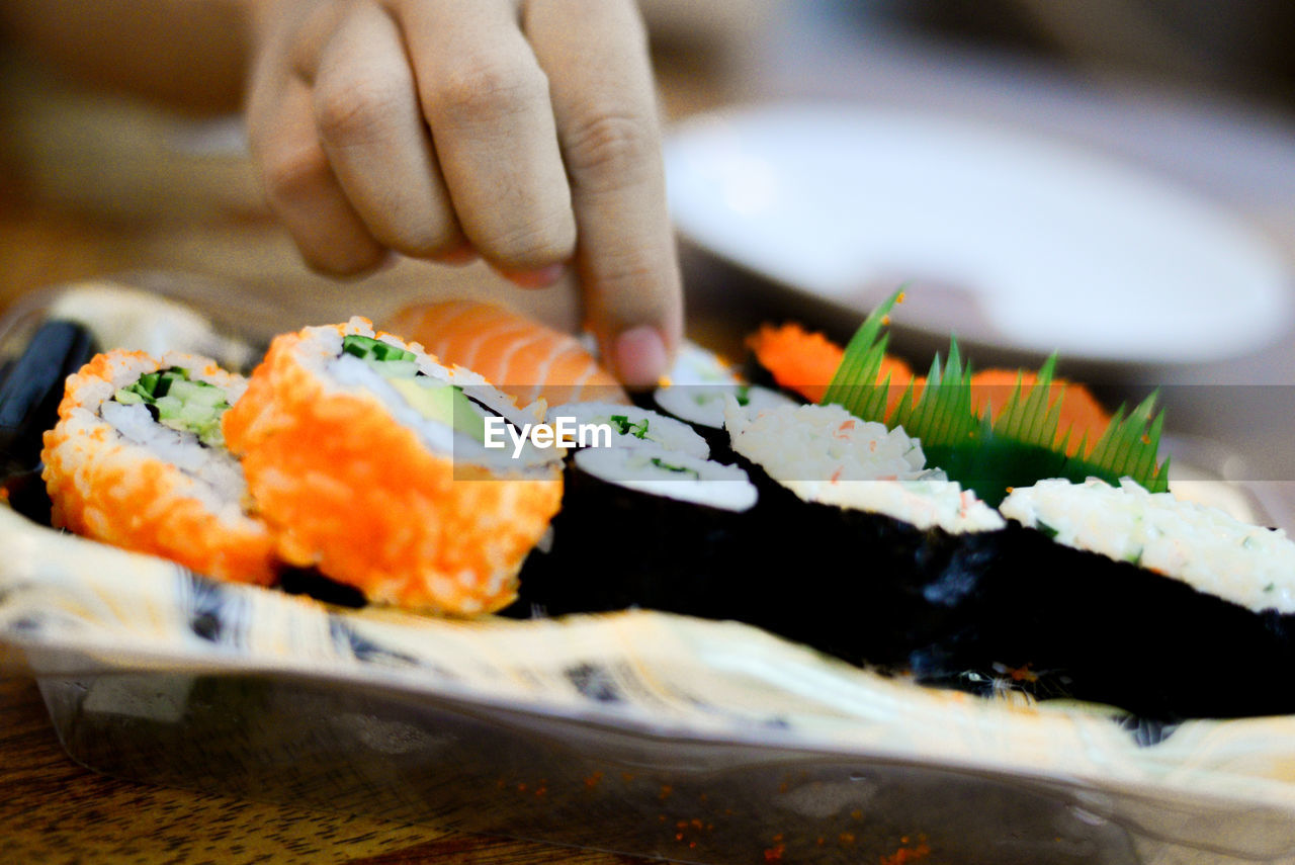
Taking depth into account, the green plastic grass garnish located at x=985, y=434 and the salmon nigiri located at x=509, y=351 are 3 in apart.
Between the salmon nigiri located at x=509, y=351 and the green plastic grass garnish located at x=985, y=434, the one lying at greater depth is the salmon nigiri.
When the surface at x=413, y=167 and the surface at x=1215, y=672 are compared by distance to the camera, the closer is the surface at x=1215, y=672.
Seen from the camera, the surface at x=739, y=619 lies at a depth of 6 in.
Relative to the camera, the surface at x=393, y=588 sits at a depth of 5 in.
A string stretched from the surface at x=393, y=588 to the surface at x=1215, y=672 would measure 4 in.
The vector from the surface at x=739, y=619 to the surface at x=413, y=167 has a length of 4 in.
